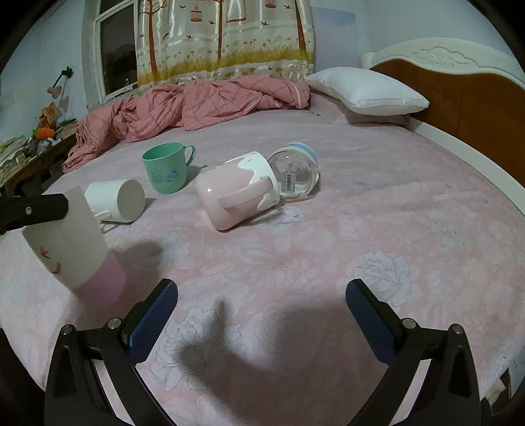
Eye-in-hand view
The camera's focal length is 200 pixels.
Is the plain white mug at pixel (x=112, y=200) farther from the camera than the pink bedsheet at pixel (x=261, y=340), or is it the other way around? Answer in a sentence. Depth comparison of the plain white mug at pixel (x=112, y=200) and the pink bedsheet at pixel (x=261, y=340): the farther is the plain white mug.
Which is more close to camera, the pink mug at pixel (x=238, y=190) or the green mug at pixel (x=164, y=162)? Answer in a sentence. Comparing the pink mug at pixel (x=238, y=190) with the green mug at pixel (x=164, y=162), the nearer to the camera is the pink mug.
How wide is the pink mug at pixel (x=238, y=190) from the gripper's point of view? Report lengths in cm. Answer in a sentence. The pink mug at pixel (x=238, y=190) is roughly 9.2 cm across.
